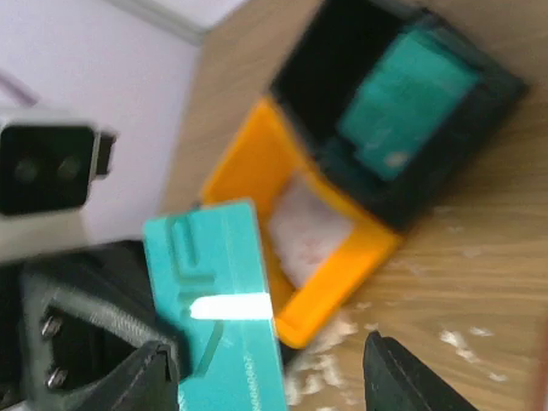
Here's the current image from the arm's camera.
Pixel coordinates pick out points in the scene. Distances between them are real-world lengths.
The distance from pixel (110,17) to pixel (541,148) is 30.1 inches.
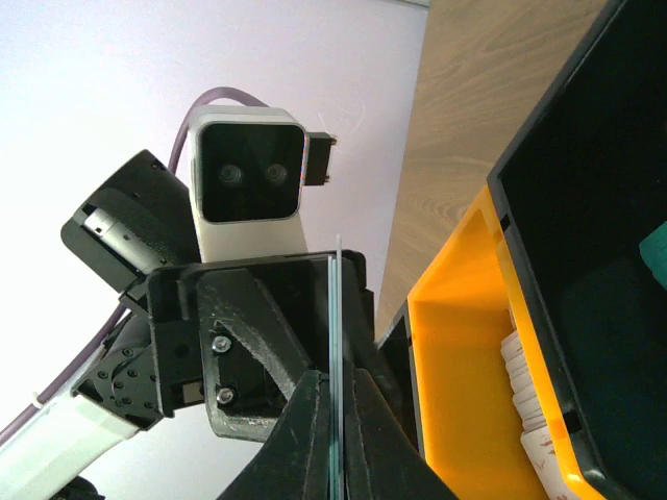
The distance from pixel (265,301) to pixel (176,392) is 2.7 inches.
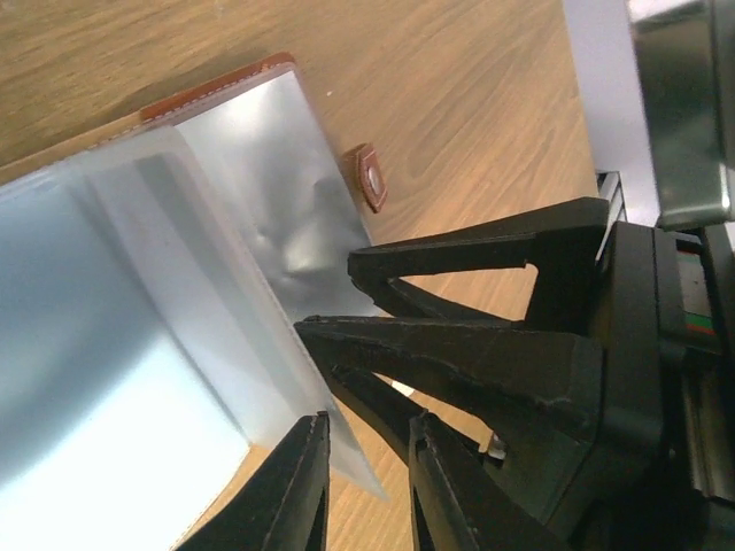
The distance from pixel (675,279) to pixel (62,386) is 5.8 inches.
